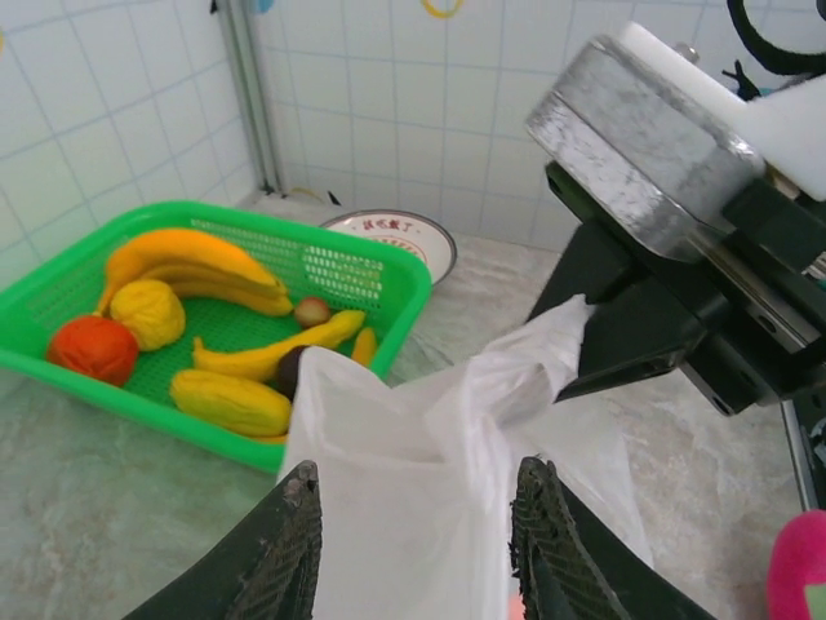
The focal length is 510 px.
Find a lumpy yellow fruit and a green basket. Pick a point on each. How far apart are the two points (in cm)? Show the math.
Lumpy yellow fruit: pixel (147, 309), depth ≈ 50.8 cm
Green basket: pixel (354, 271), depth ≈ 54.2 cm
Gap in the image plane ≈ 20.9 cm
Depth gap = 54.2 - 50.8 = 3.4 cm
Straight-line distance = √(gap in the image plane² + depth gap²) = √(20.9² + 3.4²) = 21.2 cm
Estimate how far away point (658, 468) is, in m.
0.439
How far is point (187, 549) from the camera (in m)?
0.390
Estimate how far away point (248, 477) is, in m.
0.436
